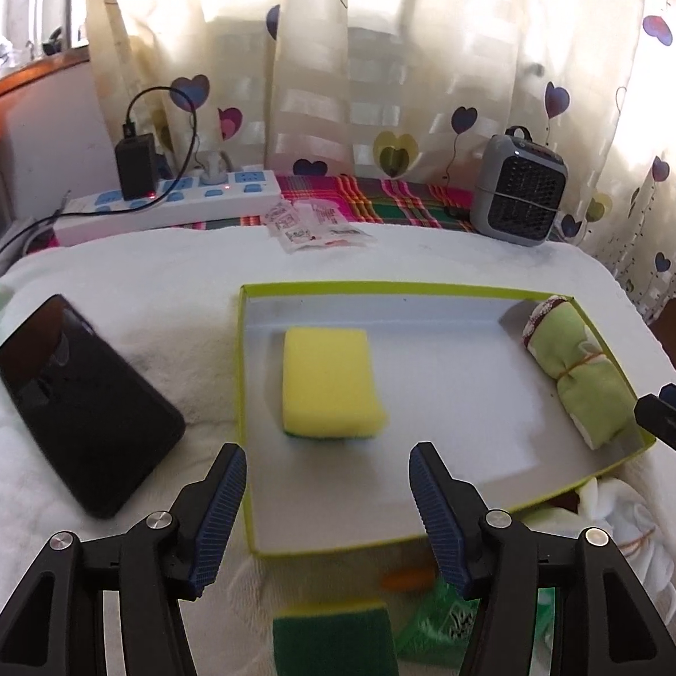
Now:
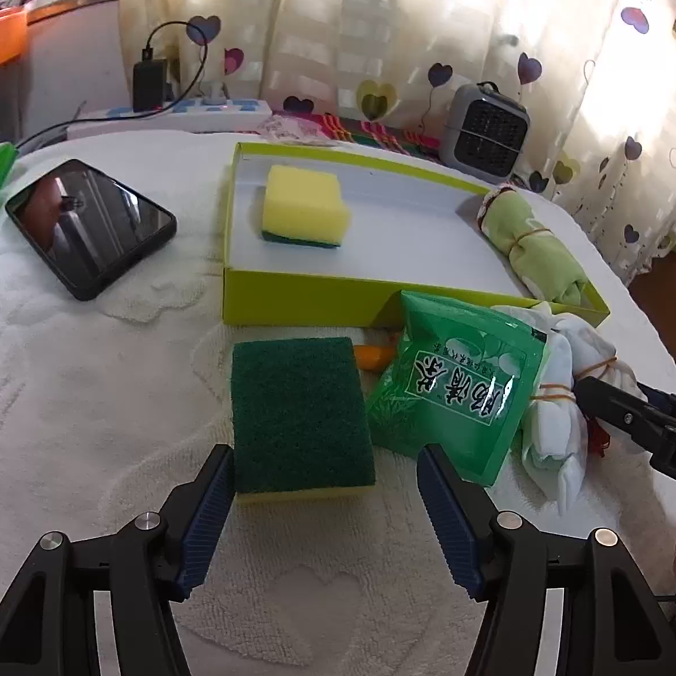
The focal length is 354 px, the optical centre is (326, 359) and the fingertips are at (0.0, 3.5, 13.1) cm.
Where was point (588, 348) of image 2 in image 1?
[628, 526]
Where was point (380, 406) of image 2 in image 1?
[414, 644]
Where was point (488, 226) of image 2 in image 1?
[536, 347]
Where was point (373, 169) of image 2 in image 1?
[407, 295]
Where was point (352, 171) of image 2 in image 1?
[384, 301]
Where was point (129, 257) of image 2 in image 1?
[140, 473]
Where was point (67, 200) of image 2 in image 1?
[57, 368]
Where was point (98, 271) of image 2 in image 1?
[109, 490]
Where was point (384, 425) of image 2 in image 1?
[418, 654]
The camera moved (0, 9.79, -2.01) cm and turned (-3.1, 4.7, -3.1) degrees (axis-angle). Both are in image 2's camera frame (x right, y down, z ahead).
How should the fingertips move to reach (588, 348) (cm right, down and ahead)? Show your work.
In image 1: (628, 526)
Lens distortion: too large to triangulate
Depth by eye ≈ 15.9 cm
Right of the camera ≈ 14.8 cm
Down from the camera ≈ -0.6 cm
From the fingertips = (right, down, depth) − fingertips = (14.8, -0.6, 15.9) − (0.0, 3.5, 13.1) = (14.8, -4.1, 2.8) cm
Is that point where the fingertips would close? no
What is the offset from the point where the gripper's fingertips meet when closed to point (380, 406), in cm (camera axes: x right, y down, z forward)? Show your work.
In image 1: (414, 644)
Lens distortion: too large to triangulate
Depth by eye ≈ 14.0 cm
Right of the camera = (x − centre x) × depth ÷ focal length = (380 − 326) × 14.0 ÷ 354 = 2.1 cm
Down from the camera = (y − centre y) × depth ÷ focal length = (406 − 359) × 14.0 ÷ 354 = 1.9 cm
From the fingertips = (right, down, depth) − fingertips = (2.1, 1.9, 14.0) − (0.0, 3.5, 13.1) = (2.1, -1.6, 0.9) cm
Is that point where the fingertips would close? maybe
